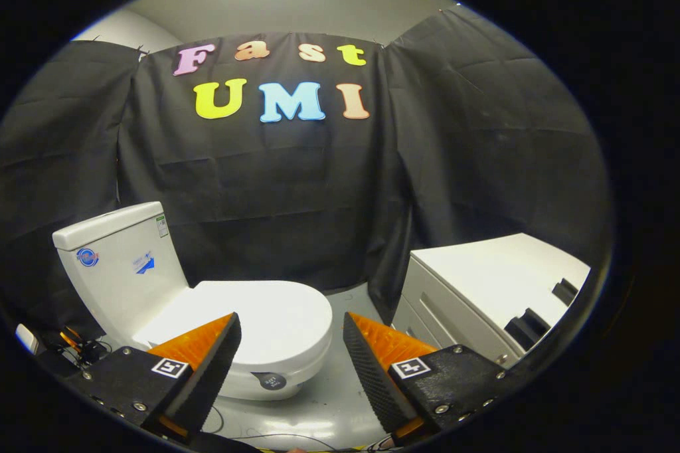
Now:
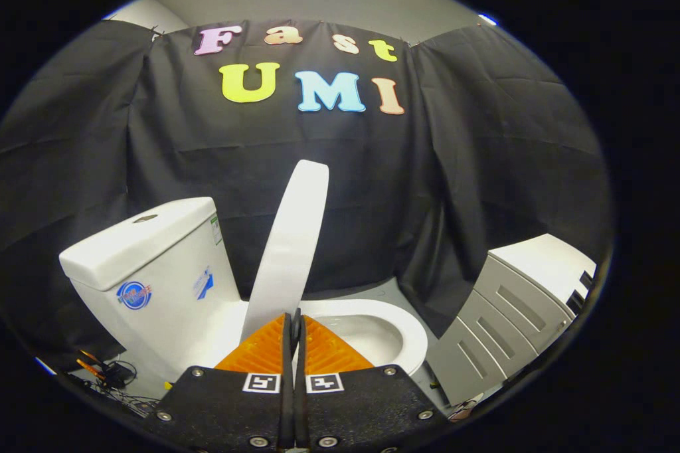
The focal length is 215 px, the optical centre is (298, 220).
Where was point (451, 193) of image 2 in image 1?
[417, 195]
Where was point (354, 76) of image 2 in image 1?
[316, 85]
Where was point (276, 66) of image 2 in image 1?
[243, 81]
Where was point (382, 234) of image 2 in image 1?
[348, 238]
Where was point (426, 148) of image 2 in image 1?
[393, 150]
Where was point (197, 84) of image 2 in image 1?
[174, 103]
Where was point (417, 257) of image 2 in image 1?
[387, 262]
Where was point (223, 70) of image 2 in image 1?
[197, 89]
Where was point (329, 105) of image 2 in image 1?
[289, 115]
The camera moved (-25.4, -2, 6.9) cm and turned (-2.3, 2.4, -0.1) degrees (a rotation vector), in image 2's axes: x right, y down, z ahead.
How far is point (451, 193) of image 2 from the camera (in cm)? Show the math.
Match in image 1: (417, 195)
Lens distortion: too large to triangulate
Depth by eye ≈ 92.1 cm
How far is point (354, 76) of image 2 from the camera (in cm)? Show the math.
Match in image 1: (316, 85)
Lens distortion: too large to triangulate
Depth by eye ≈ 94.9 cm
